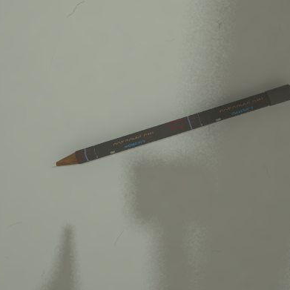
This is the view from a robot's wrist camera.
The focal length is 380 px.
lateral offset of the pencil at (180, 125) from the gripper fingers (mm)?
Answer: Right by 19 mm
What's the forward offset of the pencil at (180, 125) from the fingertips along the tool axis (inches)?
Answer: About 3.7 in
